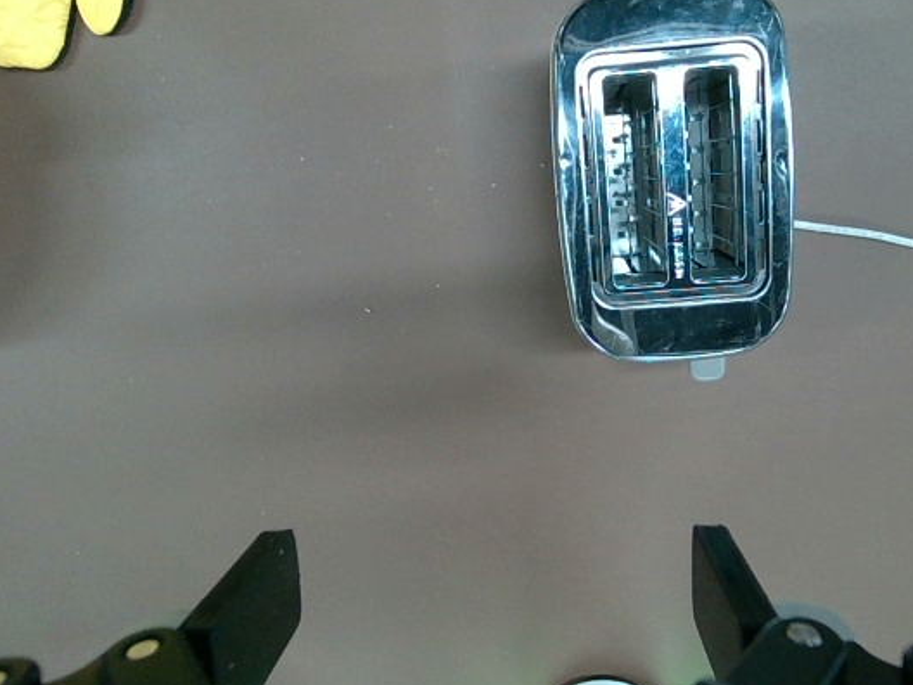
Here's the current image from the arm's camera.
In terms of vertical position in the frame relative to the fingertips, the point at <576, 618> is further down.
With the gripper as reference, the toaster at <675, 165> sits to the right.
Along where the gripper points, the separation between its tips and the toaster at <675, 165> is 11 inches.
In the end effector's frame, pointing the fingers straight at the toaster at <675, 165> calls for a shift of 4 inches right and 4 inches up.
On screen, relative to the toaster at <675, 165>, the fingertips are lower.
